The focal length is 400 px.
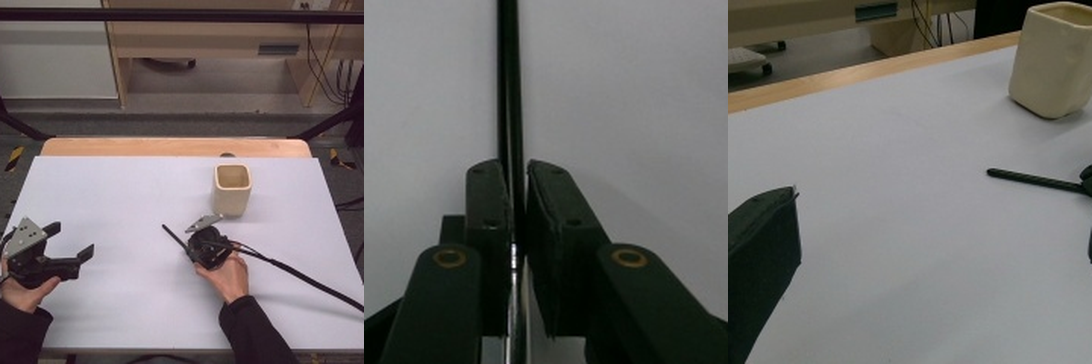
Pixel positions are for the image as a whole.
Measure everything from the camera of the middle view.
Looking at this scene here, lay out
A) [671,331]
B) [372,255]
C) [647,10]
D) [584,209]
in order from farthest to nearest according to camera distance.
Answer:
[647,10]
[372,255]
[584,209]
[671,331]

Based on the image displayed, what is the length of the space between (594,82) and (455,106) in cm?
4.5

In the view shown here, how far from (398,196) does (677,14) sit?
0.114 meters

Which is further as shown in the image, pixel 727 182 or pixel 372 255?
pixel 727 182

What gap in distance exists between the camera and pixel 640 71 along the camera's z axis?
0.136 meters

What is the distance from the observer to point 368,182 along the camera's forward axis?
0.109 m

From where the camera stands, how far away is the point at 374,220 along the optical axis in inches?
4.16

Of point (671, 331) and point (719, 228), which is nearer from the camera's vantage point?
point (671, 331)

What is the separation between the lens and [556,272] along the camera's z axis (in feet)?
0.238

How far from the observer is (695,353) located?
5.3 centimetres

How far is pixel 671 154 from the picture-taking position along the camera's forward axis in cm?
12.7

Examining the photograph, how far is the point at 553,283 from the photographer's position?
0.074m

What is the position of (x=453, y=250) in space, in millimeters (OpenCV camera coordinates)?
(-16, 12, 67)

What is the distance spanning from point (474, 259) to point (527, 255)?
25 millimetres

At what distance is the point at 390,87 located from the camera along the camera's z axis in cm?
12.1

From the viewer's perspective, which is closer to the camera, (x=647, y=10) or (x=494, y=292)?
(x=494, y=292)

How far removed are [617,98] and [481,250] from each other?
3.10 inches

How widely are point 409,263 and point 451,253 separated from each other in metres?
0.043

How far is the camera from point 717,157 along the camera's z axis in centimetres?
12.9

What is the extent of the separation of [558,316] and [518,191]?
0.032 meters

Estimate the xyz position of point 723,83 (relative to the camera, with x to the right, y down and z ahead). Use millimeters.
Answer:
(56, -32, 139)

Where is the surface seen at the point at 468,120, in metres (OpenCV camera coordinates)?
(-0.024, -0.019, 0.121)

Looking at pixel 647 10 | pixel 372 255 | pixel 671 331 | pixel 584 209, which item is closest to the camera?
pixel 671 331
